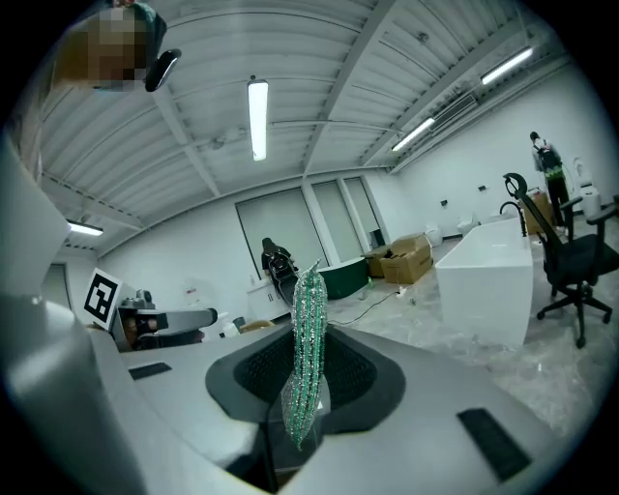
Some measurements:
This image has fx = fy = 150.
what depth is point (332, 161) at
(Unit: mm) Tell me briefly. Seen from the camera, point (332, 161) lies at a depth of 3272 millimeters.
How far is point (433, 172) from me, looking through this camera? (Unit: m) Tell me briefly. The camera sees point (433, 172) at a depth of 3.063 meters.
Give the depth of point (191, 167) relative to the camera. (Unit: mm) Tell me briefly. Point (191, 167) has a depth from the camera of 1712 millimeters.
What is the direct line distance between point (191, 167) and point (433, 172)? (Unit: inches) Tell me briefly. The estimated distance from point (433, 172) to point (191, 167) is 218.7 inches.
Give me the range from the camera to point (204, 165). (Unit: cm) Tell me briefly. Along the camera's viewing axis, point (204, 165) is 178.3 centimeters out.
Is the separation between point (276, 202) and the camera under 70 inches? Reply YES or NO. NO
